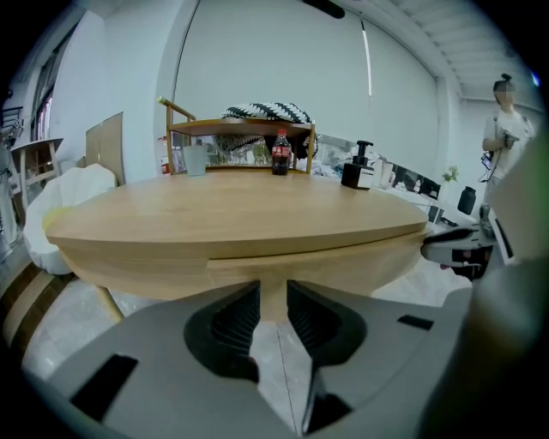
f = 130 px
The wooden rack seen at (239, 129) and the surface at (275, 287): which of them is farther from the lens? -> wooden rack seen at (239, 129)
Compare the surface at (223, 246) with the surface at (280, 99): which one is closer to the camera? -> surface at (223, 246)
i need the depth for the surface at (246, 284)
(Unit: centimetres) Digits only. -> 11
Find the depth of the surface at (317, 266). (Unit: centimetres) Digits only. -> 10
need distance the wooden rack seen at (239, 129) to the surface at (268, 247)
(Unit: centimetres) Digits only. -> 67
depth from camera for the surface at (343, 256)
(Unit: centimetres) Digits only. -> 10
